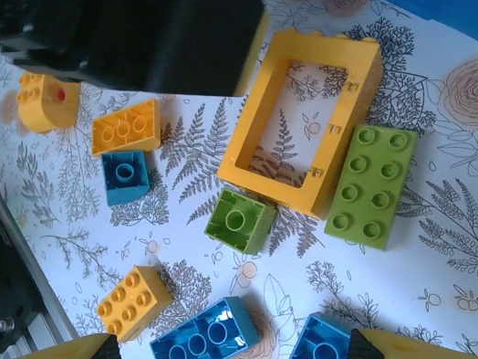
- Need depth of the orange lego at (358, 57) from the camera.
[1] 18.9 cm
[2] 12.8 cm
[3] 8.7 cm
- 1
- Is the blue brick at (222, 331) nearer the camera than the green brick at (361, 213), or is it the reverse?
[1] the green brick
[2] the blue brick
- 1
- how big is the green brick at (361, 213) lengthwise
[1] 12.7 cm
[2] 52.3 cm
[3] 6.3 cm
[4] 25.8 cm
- 3
